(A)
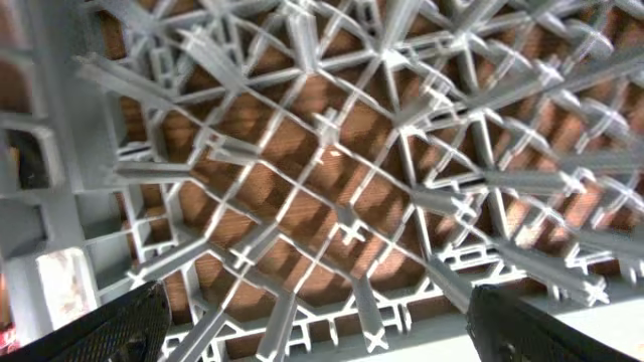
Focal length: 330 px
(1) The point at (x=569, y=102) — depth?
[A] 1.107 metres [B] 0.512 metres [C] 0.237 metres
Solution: [C] 0.237 metres
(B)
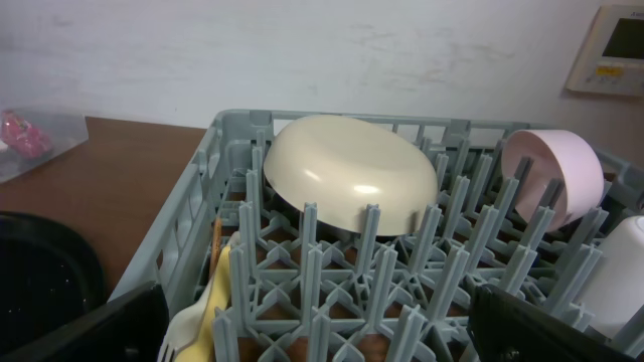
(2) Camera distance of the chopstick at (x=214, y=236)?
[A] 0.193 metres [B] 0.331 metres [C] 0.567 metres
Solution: [B] 0.331 metres
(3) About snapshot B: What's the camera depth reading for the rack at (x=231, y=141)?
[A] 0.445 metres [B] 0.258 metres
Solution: [A] 0.445 metres
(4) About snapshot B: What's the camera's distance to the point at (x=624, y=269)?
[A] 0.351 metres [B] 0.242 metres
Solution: [B] 0.242 metres
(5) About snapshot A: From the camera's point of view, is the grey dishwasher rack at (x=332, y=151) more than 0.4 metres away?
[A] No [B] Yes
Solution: [A] No
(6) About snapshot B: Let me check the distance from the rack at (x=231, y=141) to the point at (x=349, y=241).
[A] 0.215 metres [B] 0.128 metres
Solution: [A] 0.215 metres
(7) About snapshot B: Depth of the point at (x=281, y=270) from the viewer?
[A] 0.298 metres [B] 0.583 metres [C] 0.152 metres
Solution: [A] 0.298 metres
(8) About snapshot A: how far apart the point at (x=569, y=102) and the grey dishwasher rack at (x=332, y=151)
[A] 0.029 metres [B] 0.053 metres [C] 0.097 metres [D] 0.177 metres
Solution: [D] 0.177 metres
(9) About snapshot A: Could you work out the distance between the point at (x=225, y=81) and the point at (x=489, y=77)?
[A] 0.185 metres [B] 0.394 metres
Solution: [A] 0.185 metres
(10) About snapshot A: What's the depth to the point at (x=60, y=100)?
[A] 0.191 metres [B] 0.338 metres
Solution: [A] 0.191 metres
